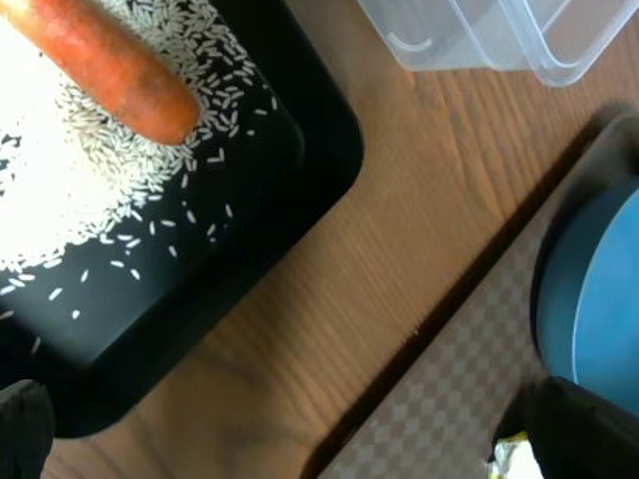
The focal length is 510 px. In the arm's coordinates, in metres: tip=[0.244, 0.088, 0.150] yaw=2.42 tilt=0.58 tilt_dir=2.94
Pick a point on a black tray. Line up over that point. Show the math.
Black tray: at (103, 358)
Spot straight below the gripper: (119, 246)
Gap right in the image ≈ -0.010 m
Gap up in the image ≈ -0.052 m
Image right, in the arm's axes = (cos(yaw), sin(yaw)) = (cos(2.42), sin(2.42)) = (-0.751, 0.661)
Image up, in the arm's axes = (-sin(yaw), cos(yaw)) = (-0.661, -0.751)
Move = gap right × image right + gap up × image up = -0.010 × (-0.751, 0.661) + (-0.052) × (-0.661, -0.751) = (0.042, 0.032) m
Goal = tip + move = (0.244, 0.088) + (0.042, 0.032) = (0.286, 0.120) m
Length of the move = √(0.042² + 0.032²) = 0.053 m
Lined up to begin with (within 0.02 m)? 0.053 ≥ 0.02, so no
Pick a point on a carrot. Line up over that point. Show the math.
Carrot: at (117, 70)
Spot straight below the gripper: (119, 246)
Gap right in the image ≈ -0.003 m
Gap up in the image ≈ 0.073 m
Image right, in the arm's axes = (cos(yaw), sin(yaw)) = (cos(2.42), sin(2.42)) = (-0.751, 0.661)
Image up, in the arm's axes = (-sin(yaw), cos(yaw)) = (-0.661, -0.751)
Move = gap right × image right + gap up × image up = -0.003 × (-0.751, 0.661) + 0.073 × (-0.661, -0.751) = (-0.046, -0.057) m
Goal = tip + move = (0.244, 0.088) + (-0.046, -0.057) = (0.198, 0.031) m
Length of the move = √((-0.046)² + (-0.057)²) = 0.073 m
Lined up to begin with (within 0.02 m)? 0.073 ≥ 0.02, so no
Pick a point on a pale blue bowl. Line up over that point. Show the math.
Pale blue bowl: at (635, 265)
Spot straight below the gripper: (119, 246)
Gap right in the image ≈ 0.415 m
Gap up in the image ≈ -0.053 m
Image right, in the arm's axes = (cos(yaw), sin(yaw)) = (cos(2.42), sin(2.42)) = (-0.751, 0.661)
Image up, in the arm's axes = (-sin(yaw), cos(yaw)) = (-0.661, -0.751)
Move = gap right × image right + gap up × image up = 0.415 × (-0.751, 0.661) + (-0.053) × (-0.661, -0.751) = (-0.277, 0.314) m
Goal = tip + move = (0.244, 0.088) + (-0.277, 0.314) = (-0.033, 0.402) m
Length of the move = √((-0.277)² + 0.314²) = 0.419 m
Lined up to begin with (within 0.02 m)? 0.419 ≥ 0.02, so no
